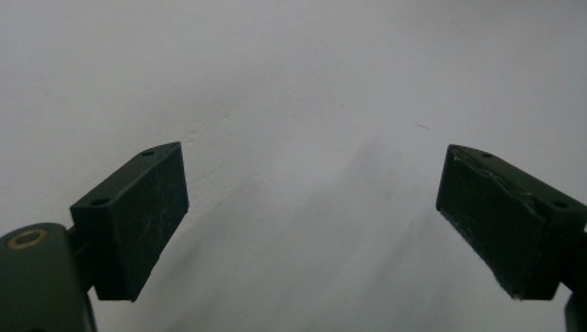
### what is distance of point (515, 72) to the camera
Approx. 0.164m.

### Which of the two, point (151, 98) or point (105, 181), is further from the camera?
Point (151, 98).

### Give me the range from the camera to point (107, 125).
Approx. 0.133m.

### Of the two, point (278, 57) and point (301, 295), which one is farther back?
Point (278, 57).

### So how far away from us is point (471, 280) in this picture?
Approx. 0.119m.

